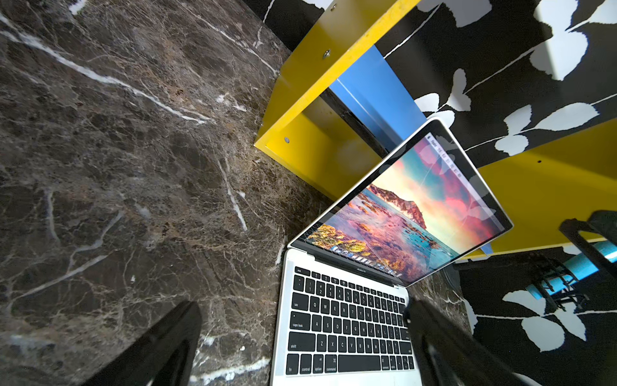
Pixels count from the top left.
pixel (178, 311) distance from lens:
8.4 cm
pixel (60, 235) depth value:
15.3 cm
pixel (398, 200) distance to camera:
25.2 cm
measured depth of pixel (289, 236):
28.9 cm
